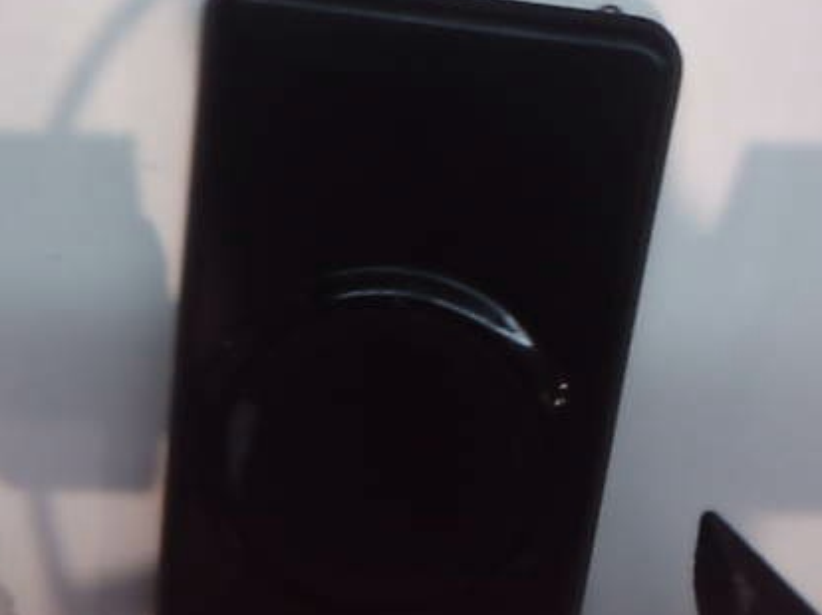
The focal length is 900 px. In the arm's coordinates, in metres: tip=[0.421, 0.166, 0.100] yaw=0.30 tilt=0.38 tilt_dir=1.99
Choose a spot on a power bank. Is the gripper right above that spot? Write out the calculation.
Power bank: at (411, 342)
Going straight down, the gripper lands at: (380, 379)
Gap right in the picture ≈ 0.005 m
Gap up in the picture ≈ 0.006 m
Picture right, in the arm's axes = (cos(yaw), sin(yaw)) = (cos(0.30), sin(0.30)) = (0.955, 0.296)
Picture up, in the arm's axes = (-sin(yaw), cos(yaw)) = (-0.296, 0.955)
Move = gap right × picture right + gap up × picture up = 0.005 × (0.955, 0.296) + 0.006 × (-0.296, 0.955) = (0.003, 0.007) m
Goal = tip + move = (0.421, 0.166) + (0.003, 0.007) = (0.424, 0.173) m
Length of the move = √(0.003² + 0.007²) = 0.008 m
Lined up (within 0.02 m)? 0.008 < 0.02, so yes
